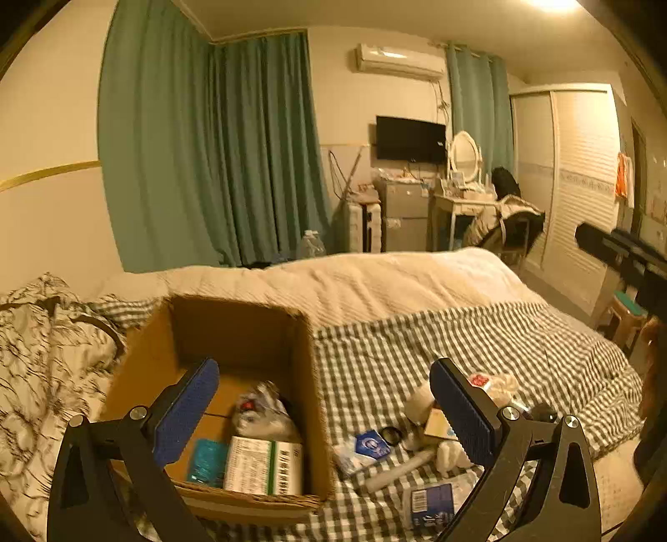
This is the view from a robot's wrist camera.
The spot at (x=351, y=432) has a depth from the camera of 0.35 m.
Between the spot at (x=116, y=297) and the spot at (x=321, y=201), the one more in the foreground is the spot at (x=116, y=297).
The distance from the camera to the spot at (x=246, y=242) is 2.42 m.
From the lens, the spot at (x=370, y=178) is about 2.22 m away.
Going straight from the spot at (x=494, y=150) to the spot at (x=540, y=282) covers 1.48 m.
